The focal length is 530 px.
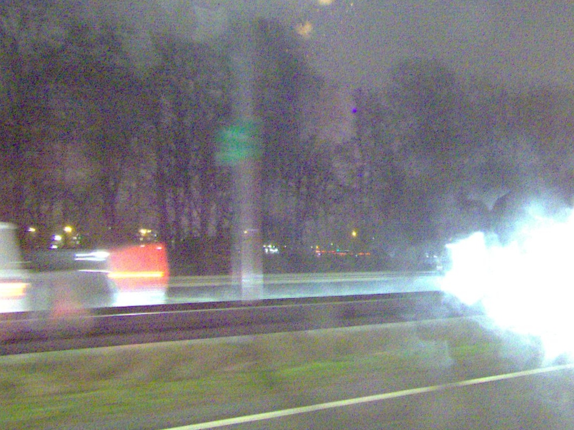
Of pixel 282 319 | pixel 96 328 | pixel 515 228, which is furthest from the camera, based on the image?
pixel 515 228

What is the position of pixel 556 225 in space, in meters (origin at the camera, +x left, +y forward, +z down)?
(-14.76, 27.40, 0.51)

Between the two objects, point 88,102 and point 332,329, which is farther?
point 88,102

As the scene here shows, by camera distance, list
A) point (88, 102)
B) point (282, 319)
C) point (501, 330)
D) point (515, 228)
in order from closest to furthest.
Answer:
point (282, 319) → point (501, 330) → point (88, 102) → point (515, 228)

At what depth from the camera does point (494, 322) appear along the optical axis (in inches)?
297

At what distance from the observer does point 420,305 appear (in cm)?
703

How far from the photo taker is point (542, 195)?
99.1 feet

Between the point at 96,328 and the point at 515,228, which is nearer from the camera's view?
the point at 96,328

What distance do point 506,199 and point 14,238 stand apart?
1008 inches

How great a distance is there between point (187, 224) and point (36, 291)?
12.3 m

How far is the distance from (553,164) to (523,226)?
210 inches

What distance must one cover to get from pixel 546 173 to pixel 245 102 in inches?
1006

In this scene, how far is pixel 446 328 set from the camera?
23.9 ft

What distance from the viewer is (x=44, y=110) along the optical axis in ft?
59.3

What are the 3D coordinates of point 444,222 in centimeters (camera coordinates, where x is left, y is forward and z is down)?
(-845, 2762, 35)

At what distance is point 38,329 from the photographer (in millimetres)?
5371

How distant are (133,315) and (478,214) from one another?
2334 cm

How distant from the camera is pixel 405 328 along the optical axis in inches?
293

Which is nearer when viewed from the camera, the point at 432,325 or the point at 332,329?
the point at 332,329

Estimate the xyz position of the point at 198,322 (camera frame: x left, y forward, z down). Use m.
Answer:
(0.93, 5.92, 1.13)

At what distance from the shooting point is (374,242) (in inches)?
901

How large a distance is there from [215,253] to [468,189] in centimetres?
1834

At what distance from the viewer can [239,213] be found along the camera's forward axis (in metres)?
6.37
